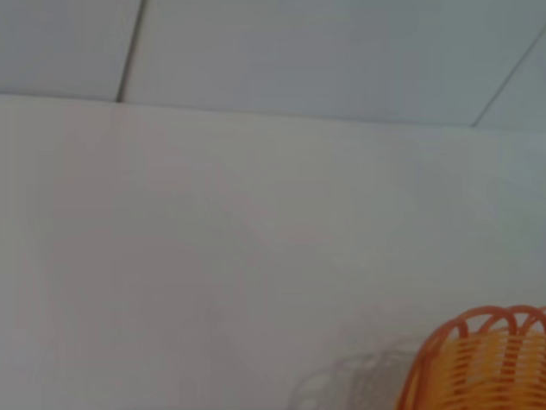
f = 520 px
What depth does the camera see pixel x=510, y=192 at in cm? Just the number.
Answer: 48.3
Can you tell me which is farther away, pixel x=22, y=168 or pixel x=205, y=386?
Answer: pixel x=22, y=168
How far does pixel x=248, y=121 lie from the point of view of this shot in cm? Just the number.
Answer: 39.4
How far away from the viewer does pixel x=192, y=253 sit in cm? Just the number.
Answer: 27.0
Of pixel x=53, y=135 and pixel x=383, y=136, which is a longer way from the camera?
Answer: pixel x=383, y=136
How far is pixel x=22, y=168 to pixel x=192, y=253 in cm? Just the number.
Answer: 9.6
